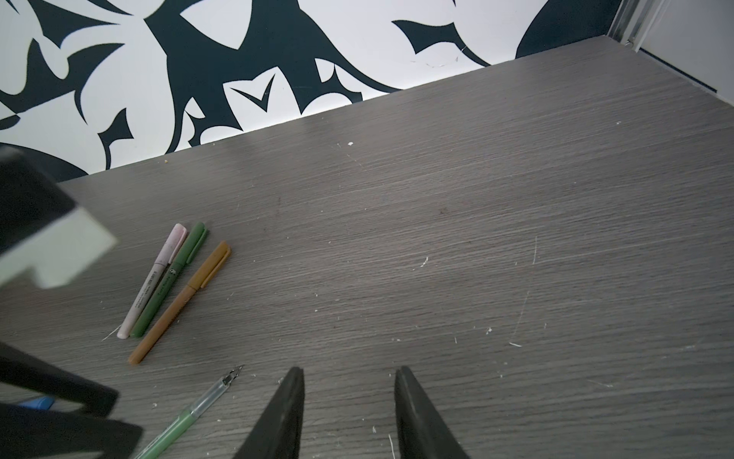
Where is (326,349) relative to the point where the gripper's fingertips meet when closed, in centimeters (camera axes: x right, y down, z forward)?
(-2.0, 4.3, 12.3)

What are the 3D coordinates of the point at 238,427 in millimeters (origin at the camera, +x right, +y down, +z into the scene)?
(-87, 142, 199)

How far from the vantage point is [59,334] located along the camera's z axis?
30.0 cm

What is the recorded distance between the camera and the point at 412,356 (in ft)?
0.652

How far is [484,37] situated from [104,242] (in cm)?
53.5

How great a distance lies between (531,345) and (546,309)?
3.1cm

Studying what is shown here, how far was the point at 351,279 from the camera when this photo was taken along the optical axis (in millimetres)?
250

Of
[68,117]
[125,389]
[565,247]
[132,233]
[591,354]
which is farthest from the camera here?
[68,117]

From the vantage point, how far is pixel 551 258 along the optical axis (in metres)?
0.217

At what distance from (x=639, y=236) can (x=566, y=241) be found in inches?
2.01

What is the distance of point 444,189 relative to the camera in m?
0.288

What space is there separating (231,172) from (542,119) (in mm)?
439

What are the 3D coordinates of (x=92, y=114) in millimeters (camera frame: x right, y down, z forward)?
(-484, -208, 482)

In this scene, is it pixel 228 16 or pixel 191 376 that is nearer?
pixel 191 376

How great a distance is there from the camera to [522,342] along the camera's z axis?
187 millimetres

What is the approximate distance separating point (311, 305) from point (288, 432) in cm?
17.6

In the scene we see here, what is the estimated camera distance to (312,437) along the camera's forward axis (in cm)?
18.4

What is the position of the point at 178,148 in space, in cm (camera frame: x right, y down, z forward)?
(-35.9, -16.5, 53.8)

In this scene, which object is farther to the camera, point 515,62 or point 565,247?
point 515,62

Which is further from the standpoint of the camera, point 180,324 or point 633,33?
point 633,33

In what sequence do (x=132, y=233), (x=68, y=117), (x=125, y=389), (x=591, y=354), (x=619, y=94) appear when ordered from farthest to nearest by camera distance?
(x=68, y=117), (x=132, y=233), (x=619, y=94), (x=125, y=389), (x=591, y=354)

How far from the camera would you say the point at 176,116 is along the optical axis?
19.35 inches

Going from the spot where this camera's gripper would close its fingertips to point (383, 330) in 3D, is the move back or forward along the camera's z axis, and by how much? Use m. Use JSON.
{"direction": "forward", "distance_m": 0.121}

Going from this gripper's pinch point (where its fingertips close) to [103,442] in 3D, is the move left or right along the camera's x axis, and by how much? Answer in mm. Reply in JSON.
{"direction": "left", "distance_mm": 125}

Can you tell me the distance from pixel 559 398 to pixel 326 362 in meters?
0.161

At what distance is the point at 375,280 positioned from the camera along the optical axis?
243 mm

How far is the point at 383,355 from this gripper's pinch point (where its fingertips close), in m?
0.121
